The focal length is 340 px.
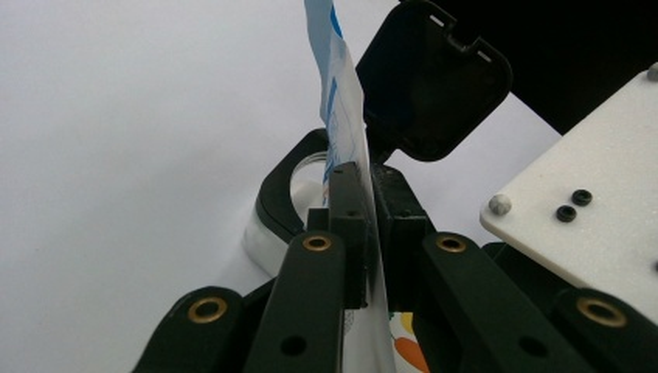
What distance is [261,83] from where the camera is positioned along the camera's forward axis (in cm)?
31.4

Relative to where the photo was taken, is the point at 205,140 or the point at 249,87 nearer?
the point at 205,140

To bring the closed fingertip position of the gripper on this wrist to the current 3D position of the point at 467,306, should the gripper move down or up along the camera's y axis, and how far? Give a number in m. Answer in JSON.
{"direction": "down", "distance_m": 0.018}

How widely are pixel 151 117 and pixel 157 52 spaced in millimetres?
71

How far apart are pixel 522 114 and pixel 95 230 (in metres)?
0.477

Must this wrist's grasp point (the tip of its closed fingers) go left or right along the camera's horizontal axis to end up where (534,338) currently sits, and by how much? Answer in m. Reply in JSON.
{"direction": "right", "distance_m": 0.021}

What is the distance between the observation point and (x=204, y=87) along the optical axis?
11.38 inches

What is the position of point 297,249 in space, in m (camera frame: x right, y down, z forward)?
(-0.007, 0.013, 0.072)

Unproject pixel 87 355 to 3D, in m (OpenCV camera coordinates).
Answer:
(-0.131, 0.091, 0.181)

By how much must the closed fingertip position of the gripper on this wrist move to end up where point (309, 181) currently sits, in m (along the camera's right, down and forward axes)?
(-0.021, -0.005, 0.086)

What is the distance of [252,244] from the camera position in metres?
0.222

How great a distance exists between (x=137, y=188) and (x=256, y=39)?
0.633 ft

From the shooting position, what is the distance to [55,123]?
0.763 ft

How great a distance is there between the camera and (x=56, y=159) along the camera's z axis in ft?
0.730

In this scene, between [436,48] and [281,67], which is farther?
[281,67]

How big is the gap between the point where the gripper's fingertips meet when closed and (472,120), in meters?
0.103

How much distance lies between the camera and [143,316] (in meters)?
0.198

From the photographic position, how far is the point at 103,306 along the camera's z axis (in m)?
0.194

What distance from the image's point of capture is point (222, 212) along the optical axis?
0.244m

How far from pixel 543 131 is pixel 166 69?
44.9 centimetres

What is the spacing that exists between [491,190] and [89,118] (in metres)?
0.365

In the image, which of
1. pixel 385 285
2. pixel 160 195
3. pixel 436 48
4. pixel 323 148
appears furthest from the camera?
pixel 160 195

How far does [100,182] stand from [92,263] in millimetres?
55

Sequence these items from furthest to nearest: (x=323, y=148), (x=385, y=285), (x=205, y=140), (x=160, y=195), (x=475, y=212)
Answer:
1. (x=475, y=212)
2. (x=205, y=140)
3. (x=160, y=195)
4. (x=323, y=148)
5. (x=385, y=285)

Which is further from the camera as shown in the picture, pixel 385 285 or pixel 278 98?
pixel 278 98

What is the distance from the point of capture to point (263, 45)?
1.105ft

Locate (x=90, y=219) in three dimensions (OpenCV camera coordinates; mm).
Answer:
(-152, 21, 212)
